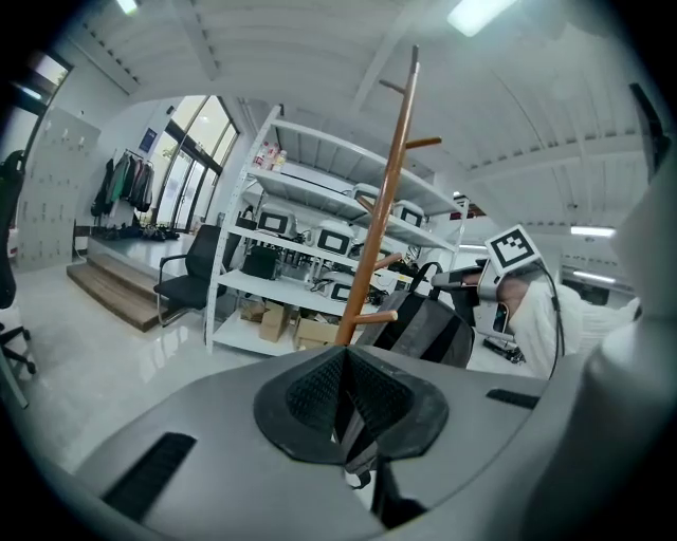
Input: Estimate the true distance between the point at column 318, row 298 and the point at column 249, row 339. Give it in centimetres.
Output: 66 centimetres
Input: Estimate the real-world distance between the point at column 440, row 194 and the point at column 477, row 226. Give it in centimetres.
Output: 407 centimetres
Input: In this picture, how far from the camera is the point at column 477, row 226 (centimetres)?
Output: 380 centimetres
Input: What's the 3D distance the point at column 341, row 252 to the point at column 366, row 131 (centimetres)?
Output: 164 centimetres
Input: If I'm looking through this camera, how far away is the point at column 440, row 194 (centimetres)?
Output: 124 centimetres
